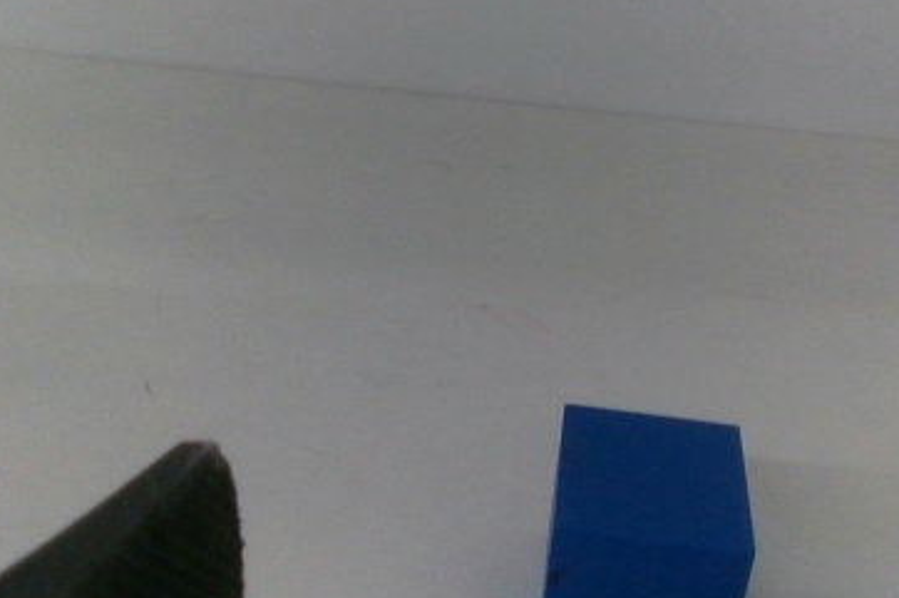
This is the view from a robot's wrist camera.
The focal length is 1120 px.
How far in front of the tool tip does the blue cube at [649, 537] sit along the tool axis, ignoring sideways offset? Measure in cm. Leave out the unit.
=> 12
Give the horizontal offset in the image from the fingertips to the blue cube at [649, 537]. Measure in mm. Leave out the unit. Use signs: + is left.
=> -23
